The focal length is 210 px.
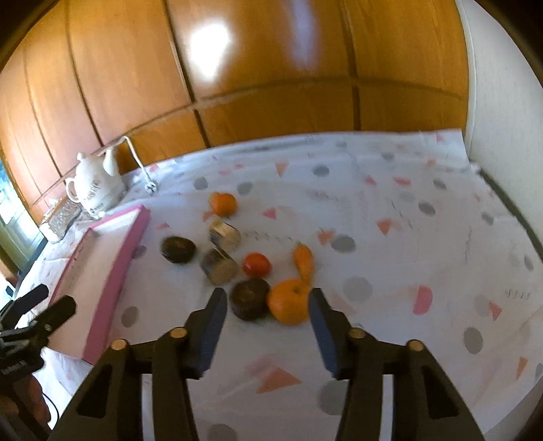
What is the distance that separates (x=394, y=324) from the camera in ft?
0.504

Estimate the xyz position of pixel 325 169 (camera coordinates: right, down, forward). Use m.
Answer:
(0.106, -0.121, 0.354)

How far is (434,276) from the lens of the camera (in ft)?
0.569

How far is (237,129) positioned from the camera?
0.472 meters

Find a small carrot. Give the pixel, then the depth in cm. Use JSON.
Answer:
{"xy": [304, 260], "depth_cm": 21.6}

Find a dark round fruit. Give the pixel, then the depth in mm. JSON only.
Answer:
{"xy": [249, 299], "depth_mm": 184}

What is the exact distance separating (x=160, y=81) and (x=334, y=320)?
0.598m

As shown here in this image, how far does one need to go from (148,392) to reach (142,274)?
167mm

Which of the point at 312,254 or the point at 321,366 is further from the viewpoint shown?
the point at 312,254

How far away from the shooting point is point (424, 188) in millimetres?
283

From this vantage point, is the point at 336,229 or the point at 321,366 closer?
the point at 321,366

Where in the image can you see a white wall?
(502,102)

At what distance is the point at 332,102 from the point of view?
401 millimetres

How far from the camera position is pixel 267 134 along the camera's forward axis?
47.5 cm

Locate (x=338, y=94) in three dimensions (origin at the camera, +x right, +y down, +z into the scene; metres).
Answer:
(0.166, -0.330, 0.384)

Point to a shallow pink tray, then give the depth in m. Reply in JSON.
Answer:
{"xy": [132, 237], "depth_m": 0.297}

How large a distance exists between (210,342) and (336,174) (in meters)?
0.341

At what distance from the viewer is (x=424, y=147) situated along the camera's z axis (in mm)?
366

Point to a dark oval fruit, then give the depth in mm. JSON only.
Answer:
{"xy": [178, 250], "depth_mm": 248}

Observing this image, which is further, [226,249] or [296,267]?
[226,249]

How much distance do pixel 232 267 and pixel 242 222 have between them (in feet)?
0.323

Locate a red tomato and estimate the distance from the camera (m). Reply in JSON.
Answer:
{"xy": [256, 265], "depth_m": 0.216}

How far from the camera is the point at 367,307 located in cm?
17.4
